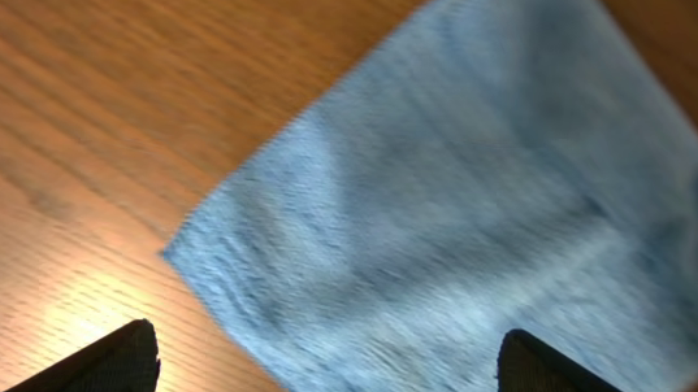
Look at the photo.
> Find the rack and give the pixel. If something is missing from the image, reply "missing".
missing
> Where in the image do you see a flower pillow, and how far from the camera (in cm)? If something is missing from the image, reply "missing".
missing
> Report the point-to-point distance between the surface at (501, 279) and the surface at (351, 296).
7.7 cm
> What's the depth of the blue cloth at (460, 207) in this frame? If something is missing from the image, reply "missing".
21.5 cm
